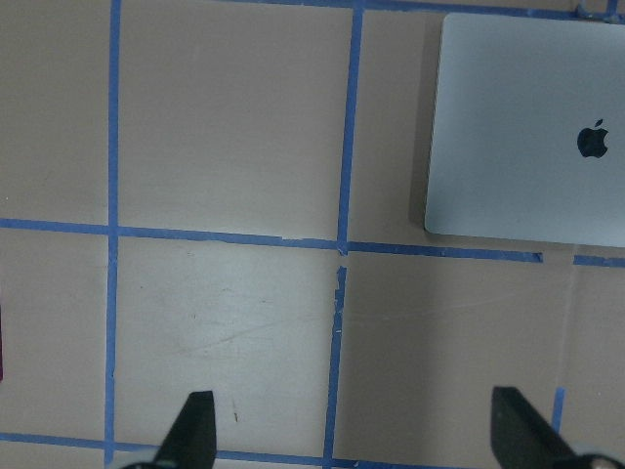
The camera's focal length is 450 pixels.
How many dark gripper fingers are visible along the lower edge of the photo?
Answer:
Two
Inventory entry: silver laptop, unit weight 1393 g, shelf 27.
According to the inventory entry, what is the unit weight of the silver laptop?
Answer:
1393 g
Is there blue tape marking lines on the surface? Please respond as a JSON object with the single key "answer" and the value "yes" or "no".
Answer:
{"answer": "yes"}
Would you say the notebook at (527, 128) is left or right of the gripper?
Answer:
Looks like right.
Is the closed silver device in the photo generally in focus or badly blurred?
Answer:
Generally in focus
